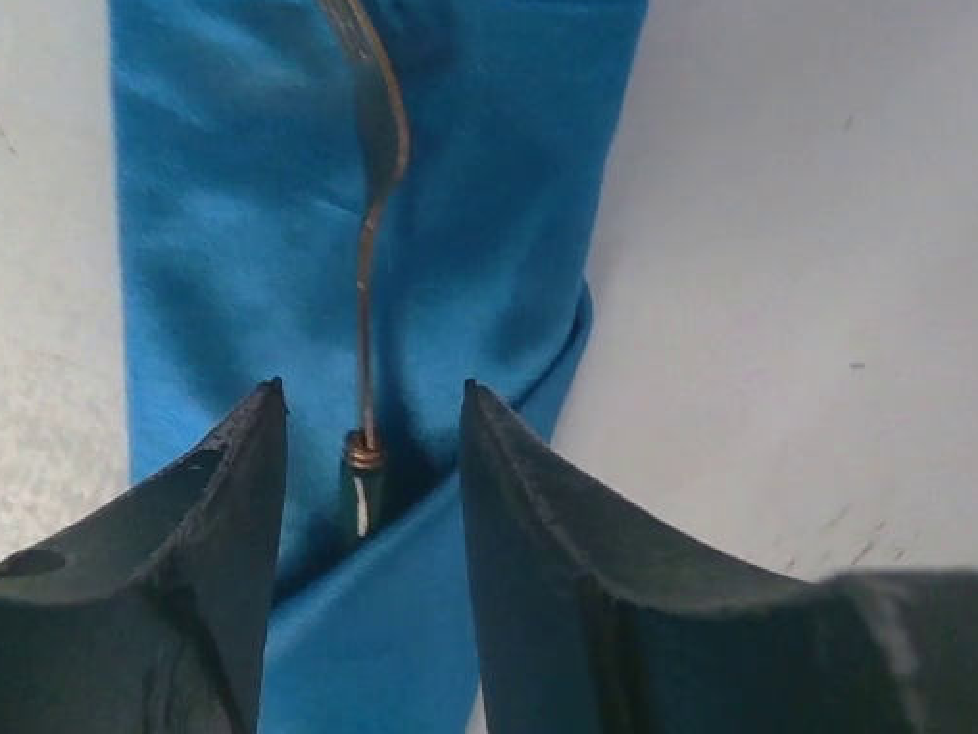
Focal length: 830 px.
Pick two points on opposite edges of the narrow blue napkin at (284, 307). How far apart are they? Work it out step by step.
Physical size ≈ 9.4 cm
Opposite edges: (123, 278), (577, 360)
Apparent size = sqrt((577 - 123)^2 + (360 - 278)^2) = 461 px
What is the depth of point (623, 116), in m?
0.163
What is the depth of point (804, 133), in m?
0.167
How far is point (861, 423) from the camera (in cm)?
19.3
